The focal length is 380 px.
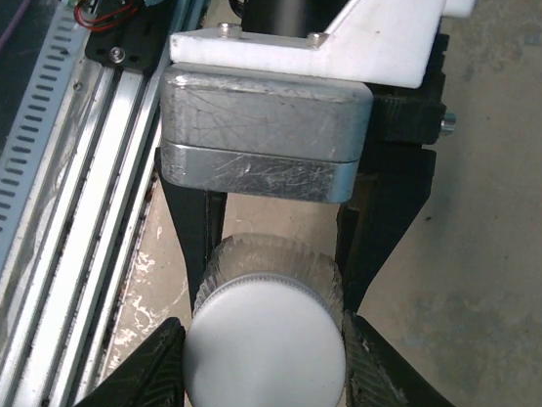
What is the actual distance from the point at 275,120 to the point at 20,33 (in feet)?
1.42

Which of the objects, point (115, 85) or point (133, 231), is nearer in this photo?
point (133, 231)

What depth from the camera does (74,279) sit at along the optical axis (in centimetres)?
34.2

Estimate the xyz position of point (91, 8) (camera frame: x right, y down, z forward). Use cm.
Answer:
(-17.7, -19.2, 37.0)

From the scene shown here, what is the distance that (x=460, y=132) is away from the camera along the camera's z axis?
1.218 ft

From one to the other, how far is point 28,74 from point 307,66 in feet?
1.32

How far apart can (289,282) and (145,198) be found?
0.972 ft

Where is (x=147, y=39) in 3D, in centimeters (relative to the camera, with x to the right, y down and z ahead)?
(-12.1, -16.0, 37.0)

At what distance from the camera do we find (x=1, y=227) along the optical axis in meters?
0.35

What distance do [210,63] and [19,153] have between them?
36.5cm

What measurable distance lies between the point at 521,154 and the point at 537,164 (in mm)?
18

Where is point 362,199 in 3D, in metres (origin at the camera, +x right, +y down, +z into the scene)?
(0.035, -0.002, 0.149)

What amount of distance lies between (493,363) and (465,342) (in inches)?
1.13

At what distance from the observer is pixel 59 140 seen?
1.187ft

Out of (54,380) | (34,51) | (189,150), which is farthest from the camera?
(34,51)

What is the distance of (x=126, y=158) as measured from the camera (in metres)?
0.36

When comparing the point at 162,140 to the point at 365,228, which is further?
the point at 365,228

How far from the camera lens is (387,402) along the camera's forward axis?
0.225 feet

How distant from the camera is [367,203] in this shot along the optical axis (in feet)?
0.46

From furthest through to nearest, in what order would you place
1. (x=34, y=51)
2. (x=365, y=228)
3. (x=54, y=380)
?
1. (x=34, y=51)
2. (x=54, y=380)
3. (x=365, y=228)

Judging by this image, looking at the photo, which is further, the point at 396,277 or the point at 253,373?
the point at 396,277

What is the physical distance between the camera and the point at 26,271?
0.34 meters

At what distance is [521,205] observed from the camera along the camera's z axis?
360 mm
